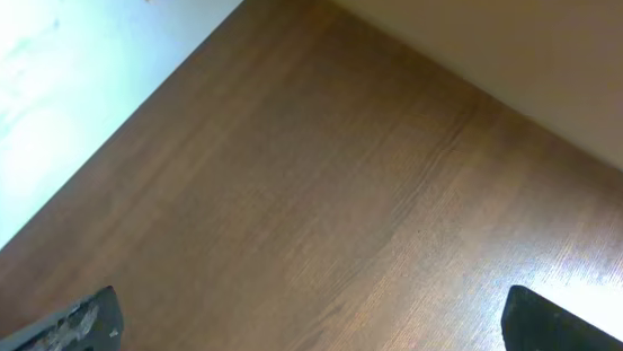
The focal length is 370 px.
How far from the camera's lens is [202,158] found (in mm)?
538

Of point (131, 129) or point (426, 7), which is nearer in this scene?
point (426, 7)

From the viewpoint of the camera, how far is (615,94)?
0.409 meters

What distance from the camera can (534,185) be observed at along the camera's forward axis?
1.630 ft

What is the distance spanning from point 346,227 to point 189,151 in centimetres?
25.5

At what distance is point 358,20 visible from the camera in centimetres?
59.6

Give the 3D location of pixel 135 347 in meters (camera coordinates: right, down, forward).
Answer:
(-0.224, 0.218, 0.467)

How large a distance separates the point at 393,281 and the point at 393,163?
16.2 cm

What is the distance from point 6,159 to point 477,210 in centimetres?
60.0

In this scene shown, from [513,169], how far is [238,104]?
16.19 inches

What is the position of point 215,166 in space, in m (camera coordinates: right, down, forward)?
(-0.139, -0.013, 0.533)

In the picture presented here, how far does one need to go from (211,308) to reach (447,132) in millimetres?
406

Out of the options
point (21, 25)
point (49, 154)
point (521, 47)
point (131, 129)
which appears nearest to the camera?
point (21, 25)

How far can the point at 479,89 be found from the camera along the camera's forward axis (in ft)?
1.788

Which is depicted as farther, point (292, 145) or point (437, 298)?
point (292, 145)

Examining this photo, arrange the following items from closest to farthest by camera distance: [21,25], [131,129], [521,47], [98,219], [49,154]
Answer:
1. [21,25]
2. [521,47]
3. [49,154]
4. [98,219]
5. [131,129]

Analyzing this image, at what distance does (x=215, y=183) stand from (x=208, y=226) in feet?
0.202

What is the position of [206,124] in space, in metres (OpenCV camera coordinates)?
(-0.158, -0.077, 0.555)

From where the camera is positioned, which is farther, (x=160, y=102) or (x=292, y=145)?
(x=160, y=102)

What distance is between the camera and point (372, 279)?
1.555 feet

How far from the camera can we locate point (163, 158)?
542 millimetres

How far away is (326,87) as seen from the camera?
1.842ft

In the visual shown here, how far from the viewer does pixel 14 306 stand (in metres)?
0.492
